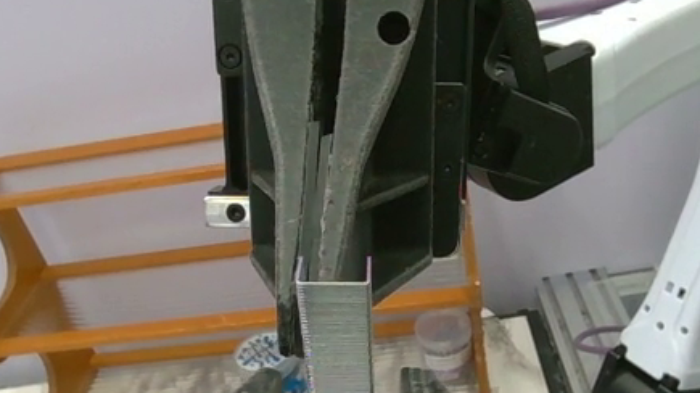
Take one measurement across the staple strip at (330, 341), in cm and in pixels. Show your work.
Real size ≈ 1.2 cm
Endpoints: (305, 343), (371, 340)
Size in the image = √((371 − 305)² + (343 − 340)²) = 66 px
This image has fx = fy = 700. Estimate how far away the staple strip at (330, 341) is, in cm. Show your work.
Depth = focal length × real size / size in the image = 700 × 1.2 / 66 = 12.7 cm
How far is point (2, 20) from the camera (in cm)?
65.9
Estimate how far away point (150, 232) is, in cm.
78.5
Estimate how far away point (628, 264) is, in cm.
86.4
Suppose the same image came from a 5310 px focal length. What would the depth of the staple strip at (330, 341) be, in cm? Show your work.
Depth = focal length × real size / size in the image = 5310 × 1.2 / 66 = 96.5 cm
